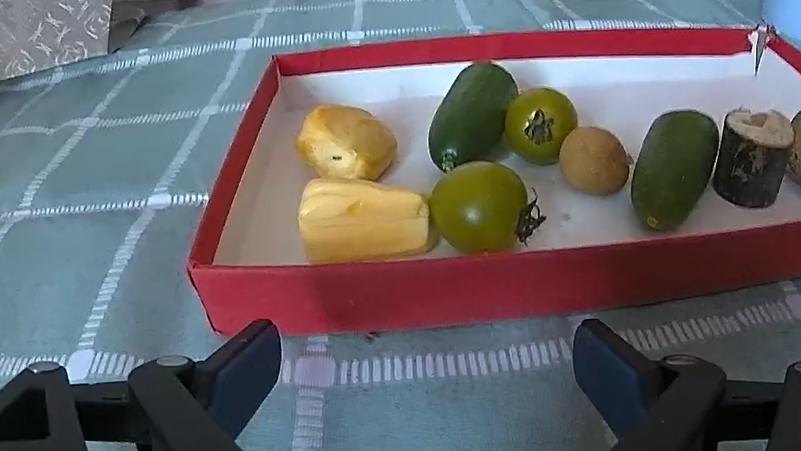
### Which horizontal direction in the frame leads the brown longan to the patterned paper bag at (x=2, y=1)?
left

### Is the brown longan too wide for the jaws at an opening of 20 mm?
yes

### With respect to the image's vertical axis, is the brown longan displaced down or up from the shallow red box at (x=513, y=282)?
up

